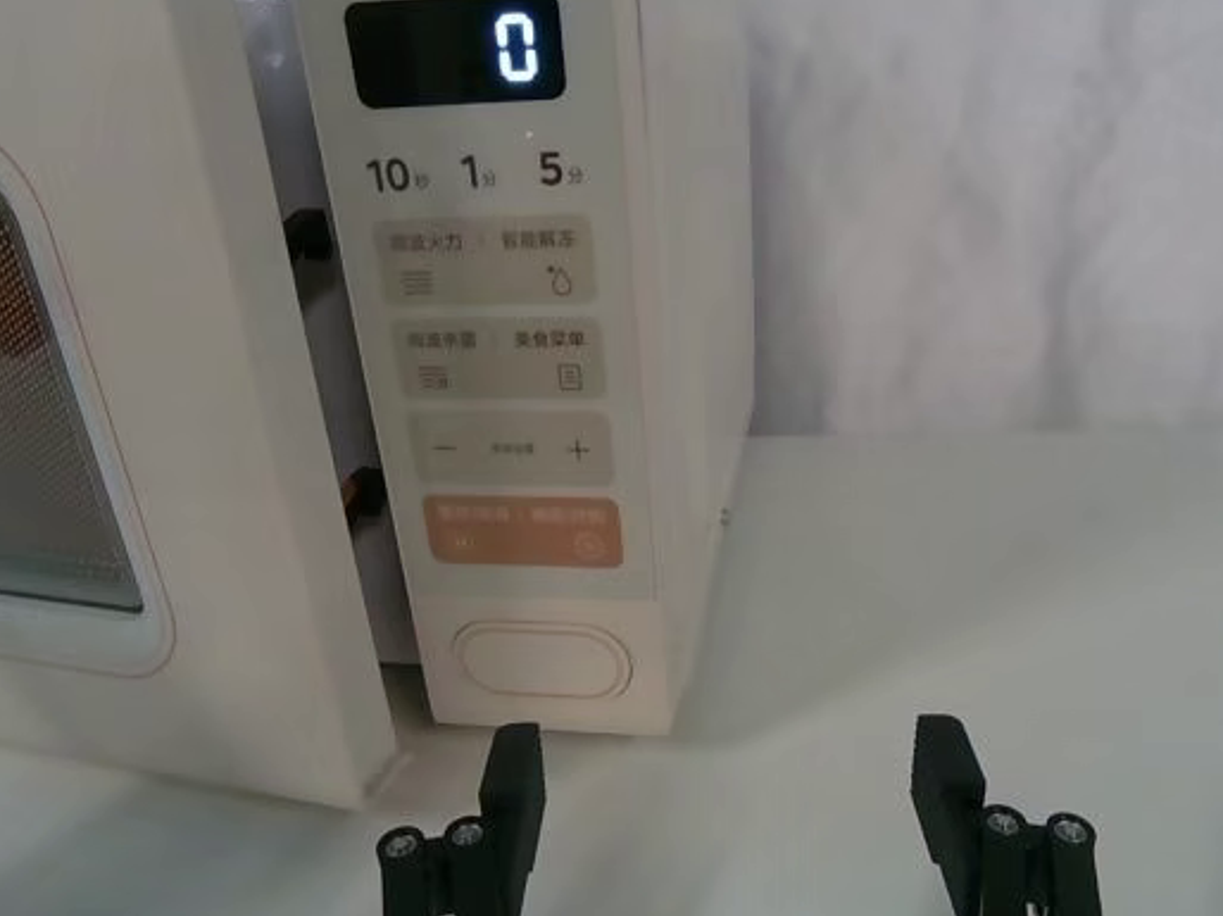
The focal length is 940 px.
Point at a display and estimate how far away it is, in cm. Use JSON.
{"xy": [465, 48], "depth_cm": 21.7}
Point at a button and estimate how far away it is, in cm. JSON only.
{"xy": [512, 657], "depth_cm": 28.9}
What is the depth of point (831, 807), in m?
0.28
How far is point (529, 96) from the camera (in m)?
0.22
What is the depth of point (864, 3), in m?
0.51
